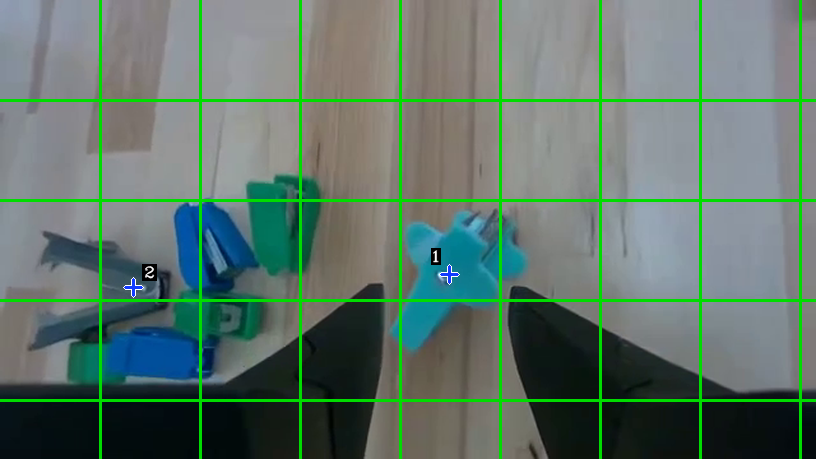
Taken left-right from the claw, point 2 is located 135 mm left.
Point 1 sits 13 mm from the gripper's fingertips.
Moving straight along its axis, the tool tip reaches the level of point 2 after 69 mm.
